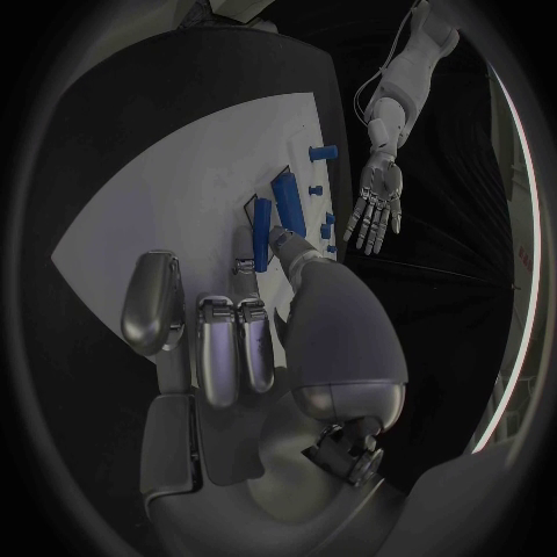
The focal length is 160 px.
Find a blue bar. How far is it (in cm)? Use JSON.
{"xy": [284, 188], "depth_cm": 13.5}
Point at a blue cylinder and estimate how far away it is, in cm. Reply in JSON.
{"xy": [261, 217], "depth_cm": 12.3}
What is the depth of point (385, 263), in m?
0.753
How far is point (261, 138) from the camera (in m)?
0.133
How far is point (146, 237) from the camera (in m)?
0.075
